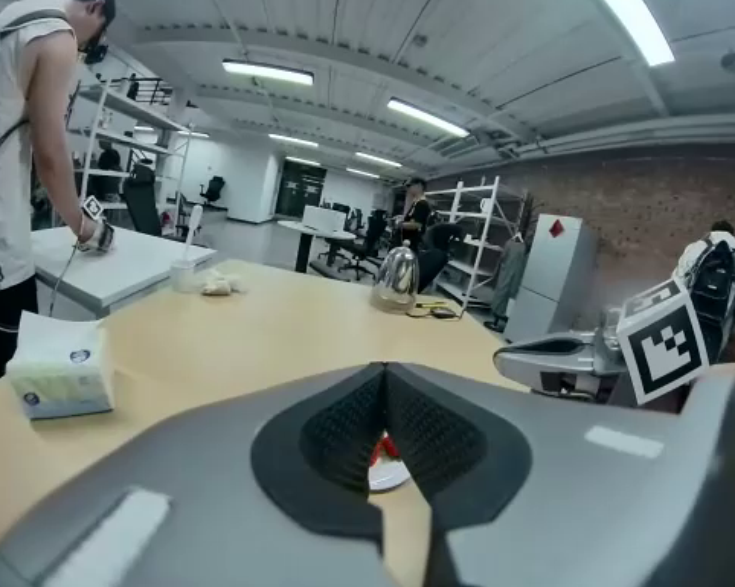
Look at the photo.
viewer distance to the spot at (272, 128) (centimetres): 414
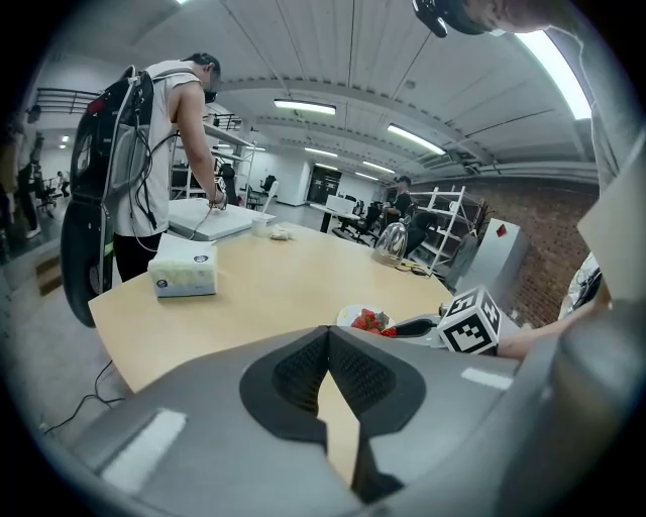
viewer distance to the spot at (447, 162) (centimetres): 252
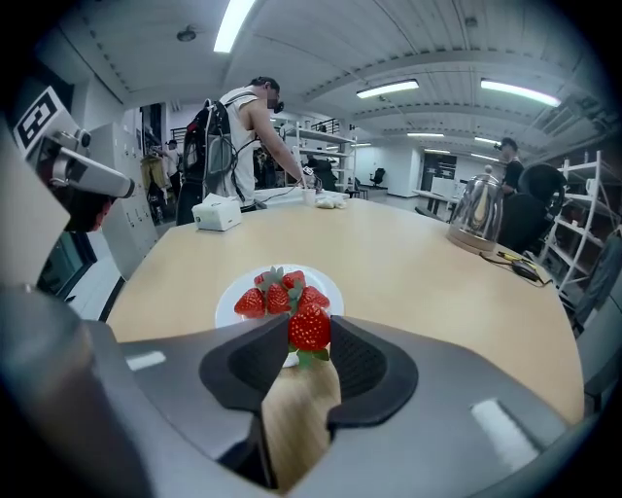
viewer distance to the spot at (382, 174) (centimetres): 544
